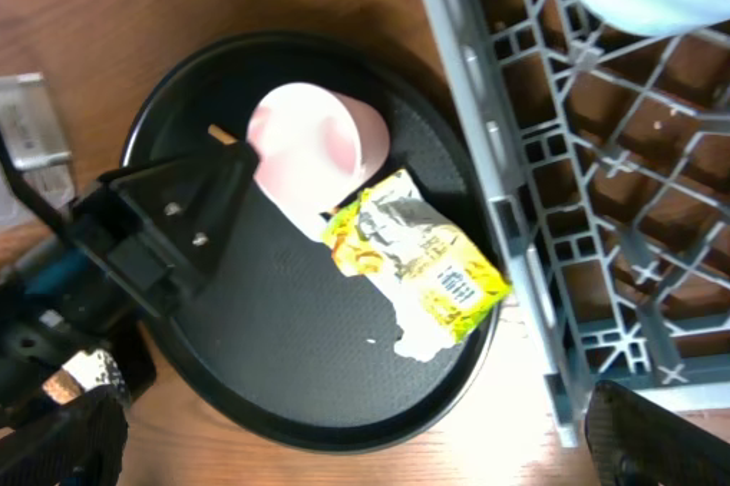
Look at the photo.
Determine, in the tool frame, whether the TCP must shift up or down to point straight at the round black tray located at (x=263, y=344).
Down.
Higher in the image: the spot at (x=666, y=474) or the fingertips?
The fingertips.
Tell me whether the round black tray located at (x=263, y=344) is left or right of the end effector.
Left.
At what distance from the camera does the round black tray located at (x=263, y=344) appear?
440 mm.
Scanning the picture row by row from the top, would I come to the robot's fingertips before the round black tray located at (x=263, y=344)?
No.
